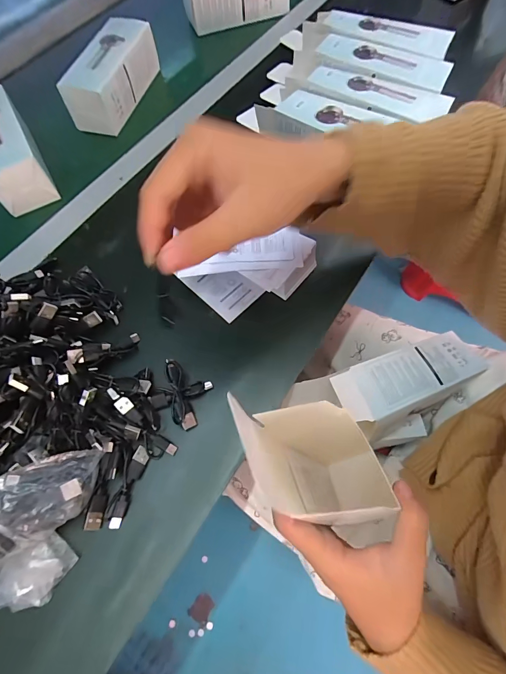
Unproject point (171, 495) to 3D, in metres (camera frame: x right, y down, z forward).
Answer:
(-0.068, 0.130, 0.283)

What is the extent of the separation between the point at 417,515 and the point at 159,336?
0.263 metres

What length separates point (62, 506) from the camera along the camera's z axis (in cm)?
25.1

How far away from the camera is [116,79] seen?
0.444 m

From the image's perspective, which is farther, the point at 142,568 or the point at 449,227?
the point at 449,227

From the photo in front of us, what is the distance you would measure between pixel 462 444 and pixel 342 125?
367 mm

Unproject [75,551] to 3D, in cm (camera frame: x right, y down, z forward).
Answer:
(-13.8, 16.7, 26.7)

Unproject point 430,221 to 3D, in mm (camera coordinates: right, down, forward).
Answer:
(162, -106, 312)

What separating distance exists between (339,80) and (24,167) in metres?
0.372

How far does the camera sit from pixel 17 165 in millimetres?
371

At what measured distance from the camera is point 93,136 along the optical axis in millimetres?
473

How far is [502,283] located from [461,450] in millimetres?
173

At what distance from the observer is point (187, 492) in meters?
0.285

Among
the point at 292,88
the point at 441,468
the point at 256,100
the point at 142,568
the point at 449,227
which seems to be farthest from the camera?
the point at 256,100

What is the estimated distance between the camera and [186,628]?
836mm

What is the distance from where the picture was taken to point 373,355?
0.475m

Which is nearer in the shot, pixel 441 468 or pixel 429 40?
pixel 441 468

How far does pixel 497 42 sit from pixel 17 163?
768mm

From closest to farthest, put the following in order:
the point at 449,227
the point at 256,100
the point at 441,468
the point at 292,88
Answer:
1. the point at 449,227
2. the point at 441,468
3. the point at 292,88
4. the point at 256,100

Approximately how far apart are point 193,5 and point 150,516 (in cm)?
70.8

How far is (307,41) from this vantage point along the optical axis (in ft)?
1.459

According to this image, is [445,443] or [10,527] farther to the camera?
[445,443]

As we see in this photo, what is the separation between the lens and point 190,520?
0.278 m
